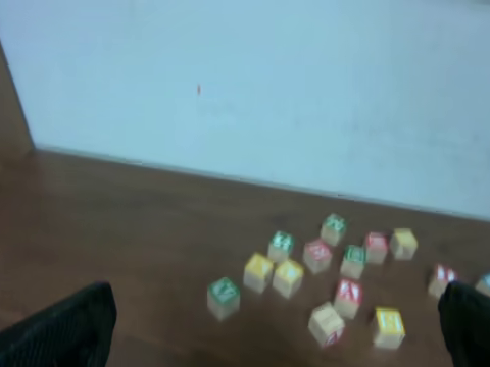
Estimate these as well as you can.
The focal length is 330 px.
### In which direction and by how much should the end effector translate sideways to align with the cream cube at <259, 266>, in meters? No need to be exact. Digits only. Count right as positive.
-0.02

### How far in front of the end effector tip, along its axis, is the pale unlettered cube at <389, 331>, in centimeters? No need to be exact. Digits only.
20

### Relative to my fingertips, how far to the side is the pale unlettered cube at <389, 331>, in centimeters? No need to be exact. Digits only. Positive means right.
13

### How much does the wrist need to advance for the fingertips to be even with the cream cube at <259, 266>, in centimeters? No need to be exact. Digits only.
28

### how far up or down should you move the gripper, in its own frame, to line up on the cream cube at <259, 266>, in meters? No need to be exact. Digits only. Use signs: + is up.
-0.22

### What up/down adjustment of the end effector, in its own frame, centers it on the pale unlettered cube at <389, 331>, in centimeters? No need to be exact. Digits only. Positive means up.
-25

